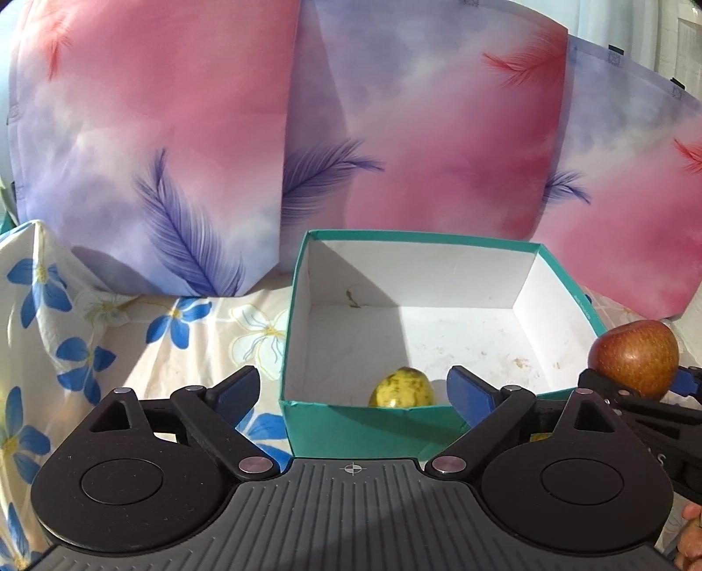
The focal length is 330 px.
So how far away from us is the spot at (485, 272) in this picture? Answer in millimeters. ~384 mm
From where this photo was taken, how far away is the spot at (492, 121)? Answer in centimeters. ~36.8 cm
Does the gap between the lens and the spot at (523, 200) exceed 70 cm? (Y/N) N
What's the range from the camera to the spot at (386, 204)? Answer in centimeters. ~43.2 cm
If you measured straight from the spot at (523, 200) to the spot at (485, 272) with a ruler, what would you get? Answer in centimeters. ~17.0 cm
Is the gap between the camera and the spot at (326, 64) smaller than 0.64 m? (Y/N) Y
